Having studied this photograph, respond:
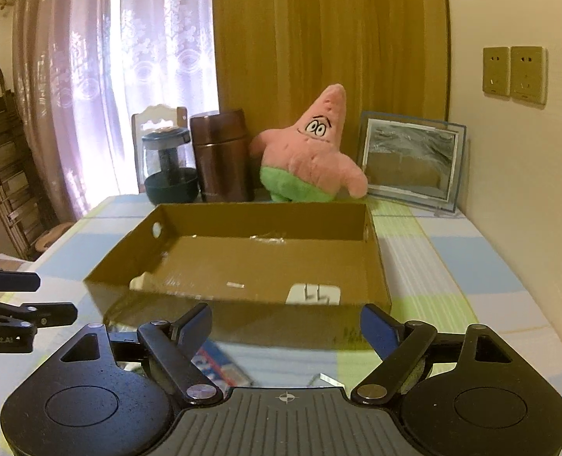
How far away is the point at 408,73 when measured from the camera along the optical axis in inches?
20.19

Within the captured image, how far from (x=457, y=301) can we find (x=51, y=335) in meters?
0.531

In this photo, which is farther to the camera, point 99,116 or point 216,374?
point 99,116

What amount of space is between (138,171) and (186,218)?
3.575ft

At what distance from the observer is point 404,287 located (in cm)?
34.5

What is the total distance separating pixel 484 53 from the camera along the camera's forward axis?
0.349 m

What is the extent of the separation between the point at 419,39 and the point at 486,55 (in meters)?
0.171

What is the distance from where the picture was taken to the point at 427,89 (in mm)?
523

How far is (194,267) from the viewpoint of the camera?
1.337ft

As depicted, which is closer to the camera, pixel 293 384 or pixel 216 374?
pixel 216 374

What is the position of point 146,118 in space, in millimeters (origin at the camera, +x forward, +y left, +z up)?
(1216, 641, 529)

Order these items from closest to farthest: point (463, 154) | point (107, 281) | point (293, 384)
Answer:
point (293, 384)
point (107, 281)
point (463, 154)

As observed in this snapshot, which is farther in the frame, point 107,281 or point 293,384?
point 107,281

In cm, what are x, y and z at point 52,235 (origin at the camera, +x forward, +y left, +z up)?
(161.8, 164.3, -3.4)

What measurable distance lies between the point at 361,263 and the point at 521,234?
0.856 feet

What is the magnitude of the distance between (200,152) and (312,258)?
0.301m

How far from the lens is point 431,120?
1.609 feet

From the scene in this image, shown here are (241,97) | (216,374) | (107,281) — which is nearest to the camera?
(216,374)

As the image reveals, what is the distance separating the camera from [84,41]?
1.140 meters

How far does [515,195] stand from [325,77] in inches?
16.58

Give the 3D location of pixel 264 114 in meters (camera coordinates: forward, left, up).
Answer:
(0.581, 0.036, 0.239)

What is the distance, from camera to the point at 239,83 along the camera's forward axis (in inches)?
21.75

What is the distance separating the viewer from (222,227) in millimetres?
468
